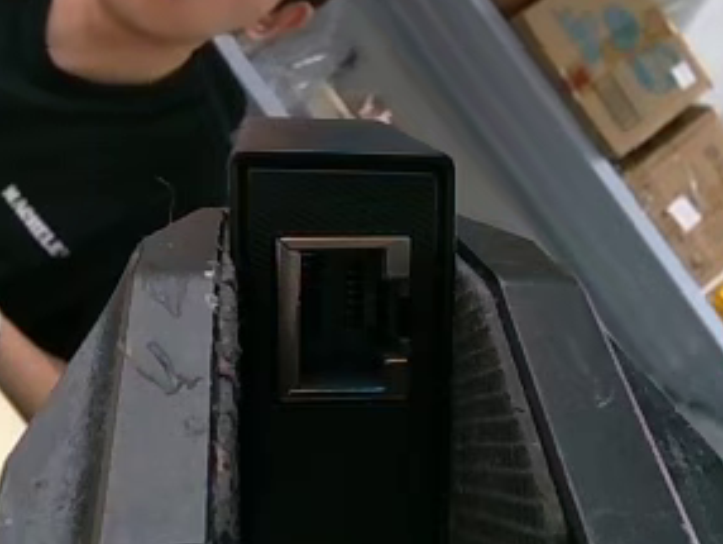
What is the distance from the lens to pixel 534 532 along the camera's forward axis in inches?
2.64

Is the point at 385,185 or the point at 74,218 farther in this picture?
the point at 74,218

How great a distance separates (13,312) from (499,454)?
810 millimetres

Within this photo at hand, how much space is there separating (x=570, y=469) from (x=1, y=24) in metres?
0.84

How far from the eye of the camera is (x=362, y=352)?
8.8cm

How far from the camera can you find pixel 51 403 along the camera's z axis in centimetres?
7.0

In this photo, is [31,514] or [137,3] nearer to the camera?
[31,514]

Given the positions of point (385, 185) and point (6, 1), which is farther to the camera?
point (6, 1)

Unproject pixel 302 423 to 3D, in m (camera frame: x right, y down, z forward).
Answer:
(-0.005, 0.013, 0.087)

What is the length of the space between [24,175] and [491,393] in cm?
80.1

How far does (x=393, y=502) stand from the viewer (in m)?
0.09

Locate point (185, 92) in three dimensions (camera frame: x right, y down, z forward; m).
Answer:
(-0.156, -0.160, 0.872)

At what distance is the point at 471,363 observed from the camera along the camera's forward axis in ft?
0.27

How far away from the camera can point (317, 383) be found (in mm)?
87

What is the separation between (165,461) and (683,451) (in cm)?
3.4

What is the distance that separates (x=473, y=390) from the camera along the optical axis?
0.267 feet

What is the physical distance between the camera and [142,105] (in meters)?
0.85

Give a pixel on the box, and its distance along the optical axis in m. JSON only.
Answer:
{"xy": [342, 423], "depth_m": 0.087}
